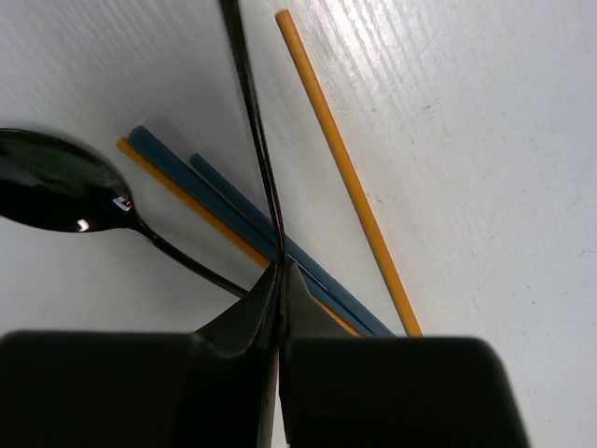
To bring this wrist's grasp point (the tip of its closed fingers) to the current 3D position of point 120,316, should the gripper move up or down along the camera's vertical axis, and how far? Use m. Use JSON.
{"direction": "down", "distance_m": 0.025}

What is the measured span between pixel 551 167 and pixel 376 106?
8.6 centimetres

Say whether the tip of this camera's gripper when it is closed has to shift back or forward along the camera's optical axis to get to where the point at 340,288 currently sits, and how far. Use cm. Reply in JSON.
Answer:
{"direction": "forward", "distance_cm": 2.6}

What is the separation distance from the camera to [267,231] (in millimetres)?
155

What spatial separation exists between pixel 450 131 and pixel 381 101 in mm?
31

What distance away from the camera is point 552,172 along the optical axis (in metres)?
0.158

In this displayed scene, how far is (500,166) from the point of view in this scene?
153mm

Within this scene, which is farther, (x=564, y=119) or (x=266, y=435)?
(x=564, y=119)

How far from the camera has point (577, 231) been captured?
0.177m

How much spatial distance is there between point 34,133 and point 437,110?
139 mm

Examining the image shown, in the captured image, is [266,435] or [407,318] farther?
[407,318]

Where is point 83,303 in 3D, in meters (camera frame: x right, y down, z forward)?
(-0.099, 0.034, 0.167)

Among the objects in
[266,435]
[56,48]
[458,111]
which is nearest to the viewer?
[266,435]

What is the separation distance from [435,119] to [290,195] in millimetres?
63

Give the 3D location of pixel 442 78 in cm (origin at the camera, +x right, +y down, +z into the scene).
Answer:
(5.2, -5.5, 13.2)

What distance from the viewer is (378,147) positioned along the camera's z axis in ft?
0.468

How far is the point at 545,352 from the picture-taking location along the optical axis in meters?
0.225

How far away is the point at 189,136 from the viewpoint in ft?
0.434

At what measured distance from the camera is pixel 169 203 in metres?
0.145

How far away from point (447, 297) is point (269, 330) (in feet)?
0.452

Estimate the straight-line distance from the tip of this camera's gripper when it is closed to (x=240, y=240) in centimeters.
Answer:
2.3

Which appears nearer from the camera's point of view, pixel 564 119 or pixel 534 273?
pixel 564 119

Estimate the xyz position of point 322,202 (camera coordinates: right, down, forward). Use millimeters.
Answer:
(10, -11, 152)

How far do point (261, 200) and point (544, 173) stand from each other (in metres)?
0.123

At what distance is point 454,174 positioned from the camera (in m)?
0.153

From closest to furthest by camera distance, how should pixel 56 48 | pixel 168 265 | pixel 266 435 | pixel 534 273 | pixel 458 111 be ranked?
pixel 266 435
pixel 56 48
pixel 458 111
pixel 168 265
pixel 534 273

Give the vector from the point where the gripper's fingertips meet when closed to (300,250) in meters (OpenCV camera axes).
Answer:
(0.007, -0.007, 0.013)
